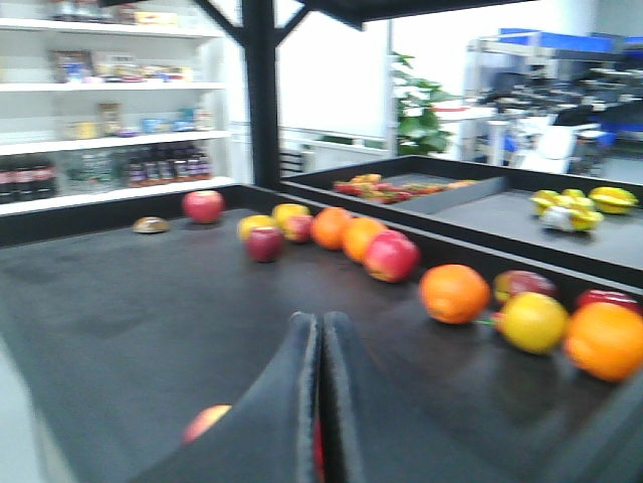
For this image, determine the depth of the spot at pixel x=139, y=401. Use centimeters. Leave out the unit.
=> 58.4
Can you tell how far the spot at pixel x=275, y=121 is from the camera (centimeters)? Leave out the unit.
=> 141.6
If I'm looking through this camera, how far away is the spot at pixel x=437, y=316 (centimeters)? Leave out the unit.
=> 75.6
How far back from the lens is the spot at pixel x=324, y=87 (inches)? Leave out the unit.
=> 85.0
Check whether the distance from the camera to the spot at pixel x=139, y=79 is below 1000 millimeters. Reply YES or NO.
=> NO
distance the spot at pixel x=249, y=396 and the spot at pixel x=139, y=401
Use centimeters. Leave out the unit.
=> 57.0
